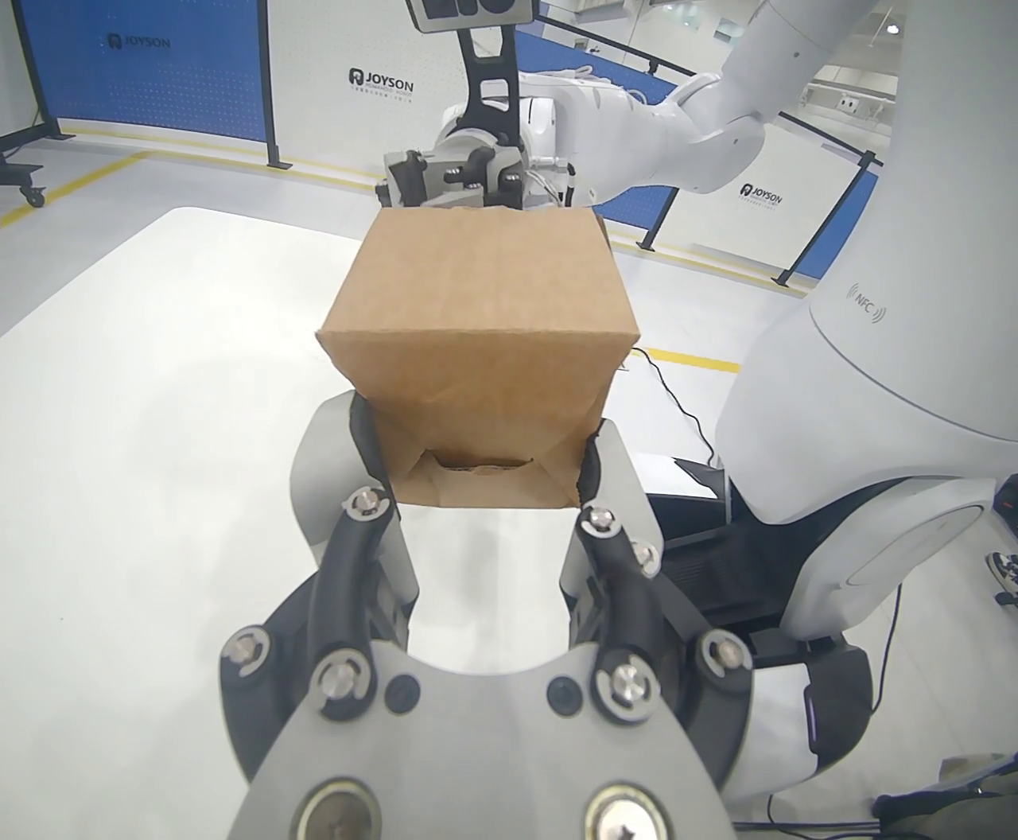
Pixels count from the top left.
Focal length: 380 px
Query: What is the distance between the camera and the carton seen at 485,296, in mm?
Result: Estimated at 93 millimeters.
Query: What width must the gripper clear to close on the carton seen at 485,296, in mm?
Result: Something like 72 millimeters.
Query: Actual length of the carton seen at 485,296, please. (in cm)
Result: Best guess, 10.7 centimeters.
